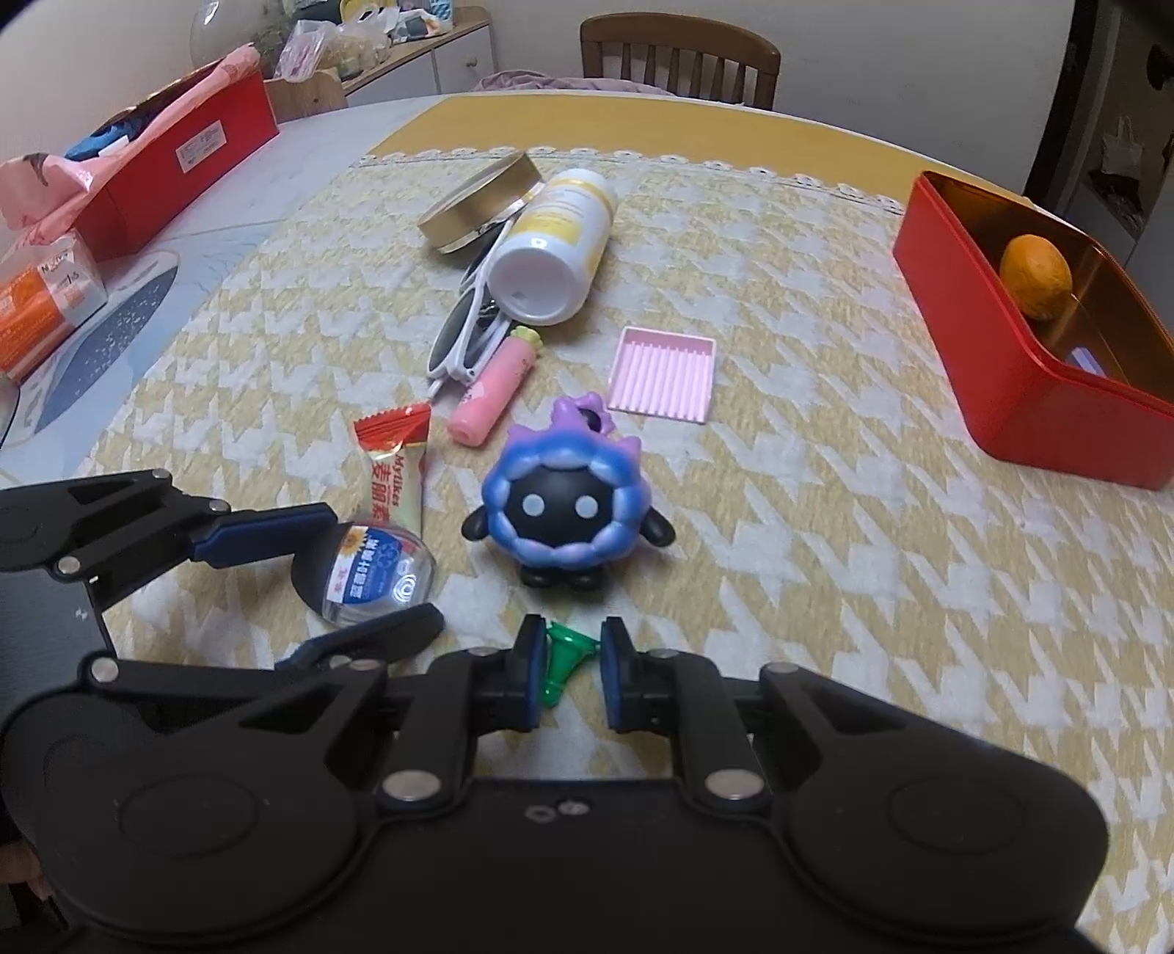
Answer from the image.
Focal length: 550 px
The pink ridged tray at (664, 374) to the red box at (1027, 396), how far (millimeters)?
Roughly 164 millimeters
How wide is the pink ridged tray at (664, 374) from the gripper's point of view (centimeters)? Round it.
Roughly 4 centimeters
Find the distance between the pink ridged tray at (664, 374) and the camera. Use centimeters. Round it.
Roughly 23 centimeters
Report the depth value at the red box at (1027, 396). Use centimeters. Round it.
Roughly 17 centimeters
